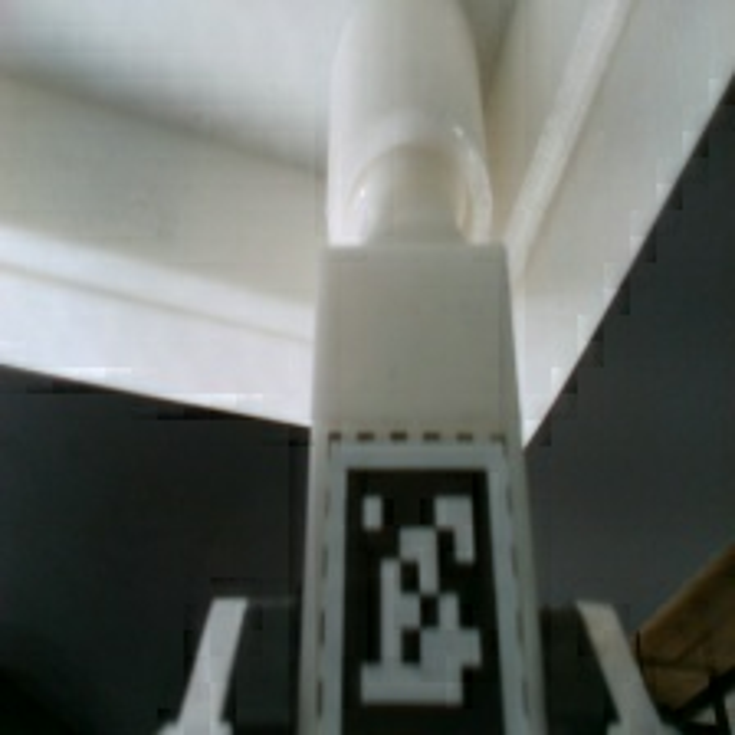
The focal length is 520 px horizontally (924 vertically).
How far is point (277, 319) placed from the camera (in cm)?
11.8

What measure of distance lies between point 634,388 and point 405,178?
0.133 m

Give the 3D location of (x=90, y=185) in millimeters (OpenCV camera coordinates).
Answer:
(-61, -21, 112)

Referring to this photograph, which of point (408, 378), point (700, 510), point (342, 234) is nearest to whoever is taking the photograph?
point (408, 378)

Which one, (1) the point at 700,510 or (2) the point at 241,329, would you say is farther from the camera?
(1) the point at 700,510

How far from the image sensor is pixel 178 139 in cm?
12.3

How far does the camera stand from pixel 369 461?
0.070 m

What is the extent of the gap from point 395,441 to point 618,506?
7.32 inches

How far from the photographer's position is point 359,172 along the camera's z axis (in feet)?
0.301

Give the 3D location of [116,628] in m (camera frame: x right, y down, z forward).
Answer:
(-0.138, 0.081, 0.280)

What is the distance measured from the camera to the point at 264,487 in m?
0.212

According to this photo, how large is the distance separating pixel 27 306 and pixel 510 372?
10.4 cm

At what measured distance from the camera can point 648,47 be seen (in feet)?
0.287

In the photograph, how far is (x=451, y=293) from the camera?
7.5 centimetres

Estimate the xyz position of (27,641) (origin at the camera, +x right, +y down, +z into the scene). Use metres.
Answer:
(-0.192, 0.088, 0.289)

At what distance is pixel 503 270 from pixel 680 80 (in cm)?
4.3

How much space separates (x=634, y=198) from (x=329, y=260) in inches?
2.54

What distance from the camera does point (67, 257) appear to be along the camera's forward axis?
10.8 cm

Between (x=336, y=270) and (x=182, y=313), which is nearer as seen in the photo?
(x=336, y=270)

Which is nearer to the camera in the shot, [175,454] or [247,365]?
[247,365]

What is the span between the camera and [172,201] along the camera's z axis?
11.7 centimetres

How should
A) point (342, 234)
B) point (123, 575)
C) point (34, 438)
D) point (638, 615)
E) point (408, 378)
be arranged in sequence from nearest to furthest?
point (408, 378)
point (342, 234)
point (34, 438)
point (123, 575)
point (638, 615)

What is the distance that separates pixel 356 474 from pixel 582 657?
0.037m
